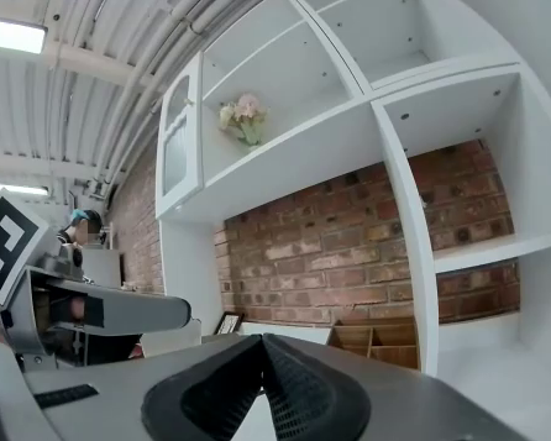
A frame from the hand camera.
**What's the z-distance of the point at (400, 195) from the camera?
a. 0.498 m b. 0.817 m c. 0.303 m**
c

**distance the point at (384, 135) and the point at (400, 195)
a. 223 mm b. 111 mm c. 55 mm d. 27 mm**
b

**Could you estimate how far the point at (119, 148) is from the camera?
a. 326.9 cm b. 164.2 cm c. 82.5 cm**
b

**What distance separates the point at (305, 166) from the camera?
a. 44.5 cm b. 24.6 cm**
a

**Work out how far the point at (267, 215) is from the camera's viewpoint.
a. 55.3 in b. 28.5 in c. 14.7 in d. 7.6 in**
b

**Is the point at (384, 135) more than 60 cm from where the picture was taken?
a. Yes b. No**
b

